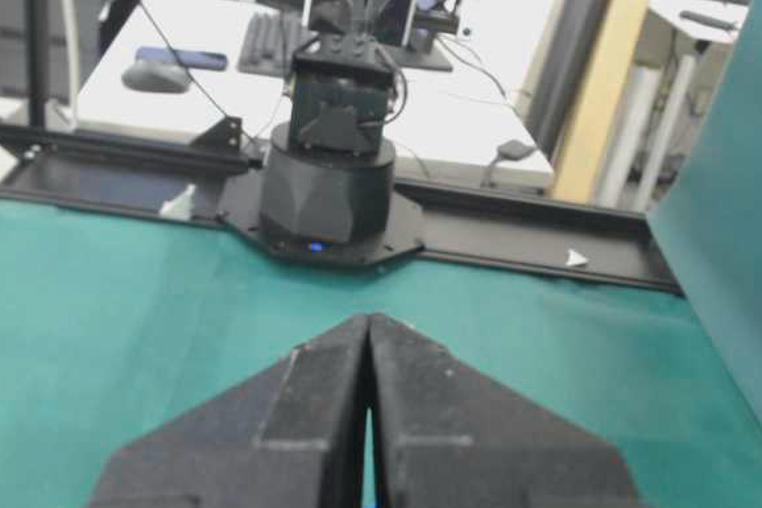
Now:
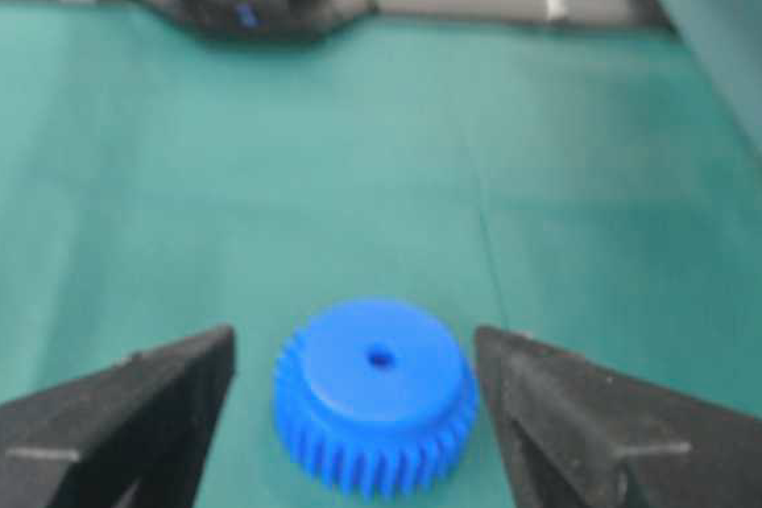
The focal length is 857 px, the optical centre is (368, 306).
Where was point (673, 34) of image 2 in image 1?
[680, 297]
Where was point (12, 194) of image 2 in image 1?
[107, 369]
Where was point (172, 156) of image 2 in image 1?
[242, 351]
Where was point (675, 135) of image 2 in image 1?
[675, 379]
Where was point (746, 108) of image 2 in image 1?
[738, 362]
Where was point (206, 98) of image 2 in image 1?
[274, 307]
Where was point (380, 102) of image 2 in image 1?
[420, 325]
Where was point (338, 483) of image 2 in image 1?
out of view
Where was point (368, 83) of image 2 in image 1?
[411, 309]
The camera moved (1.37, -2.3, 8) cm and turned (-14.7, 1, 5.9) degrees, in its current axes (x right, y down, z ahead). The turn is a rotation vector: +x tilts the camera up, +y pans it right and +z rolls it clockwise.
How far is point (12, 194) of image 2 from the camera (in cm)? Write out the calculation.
Match in image 1: (107, 369)
Lens distortion: small
With the camera's turn undone = (107, 369) rotated by (14.7, -1, -5.9) degrees = (84, 175)
Shift in x = 84 - 12 = 72 px
Pixels from centre = 84 - 368 = -284 px
Depth = (focal length × move right - pixels from centre × move ahead) / shift = (857 × 1.37 - (-284) × 8) / 72 = (1174.09 - (-2272)) / 72 = 3446.09 / 72 = 47.9 cm
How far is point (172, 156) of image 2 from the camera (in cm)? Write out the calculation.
Match in image 1: (242, 351)
Lens distortion: small
With the camera's turn undone = (242, 351) rotated by (14.7, -1, -5.9) degrees = (218, 143)
Shift in x = 218 - 172 = 46 px
Pixels from centre = 218 - 368 = -150 px
Depth = (focal length × move right - pixels from centre × move ahead) / shift = (857 × 1.37 - (-150) × 8) / 46 = (1174.09 - (-1200)) / 46 = 2374.09 / 46 = 51.6 cm
